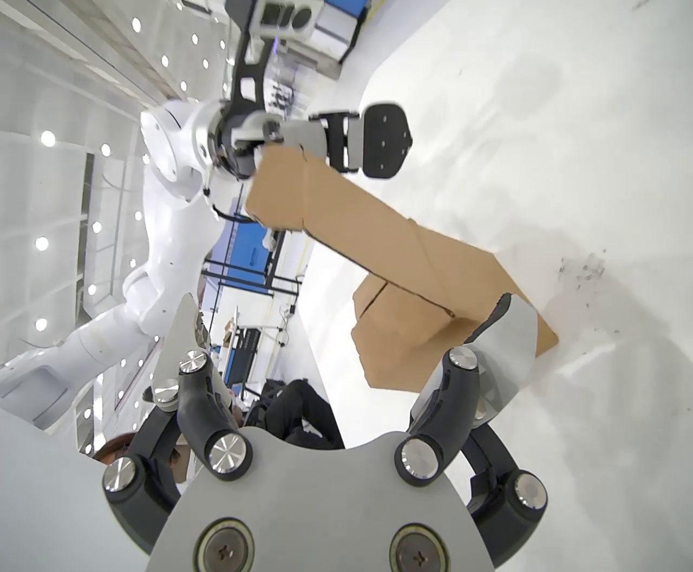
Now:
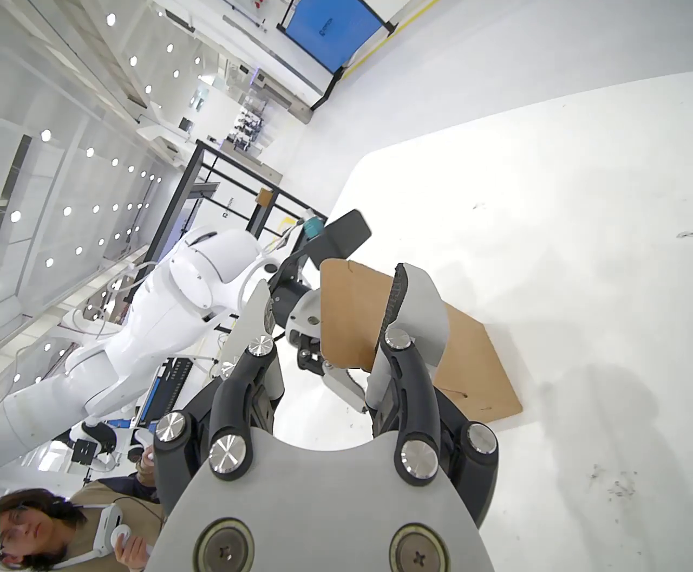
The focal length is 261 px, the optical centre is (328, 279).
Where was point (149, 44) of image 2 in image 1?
[175, 39]
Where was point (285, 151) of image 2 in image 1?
hidden
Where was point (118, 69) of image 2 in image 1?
[153, 72]
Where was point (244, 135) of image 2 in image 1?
[276, 110]
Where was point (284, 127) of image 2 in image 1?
[316, 90]
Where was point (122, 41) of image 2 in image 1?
[151, 43]
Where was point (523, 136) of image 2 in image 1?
out of view
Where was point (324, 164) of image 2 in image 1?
hidden
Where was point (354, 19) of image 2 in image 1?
out of view
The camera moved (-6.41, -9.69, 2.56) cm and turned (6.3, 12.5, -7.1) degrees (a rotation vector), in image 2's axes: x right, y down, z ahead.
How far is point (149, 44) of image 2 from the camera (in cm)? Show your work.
Match in image 1: (175, 39)
Lens distortion: too large to triangulate
Estimated depth ≈ 381.8 cm
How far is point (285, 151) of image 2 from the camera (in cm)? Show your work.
Match in image 1: hidden, so can't triangulate
Estimated depth ≈ 434.0 cm
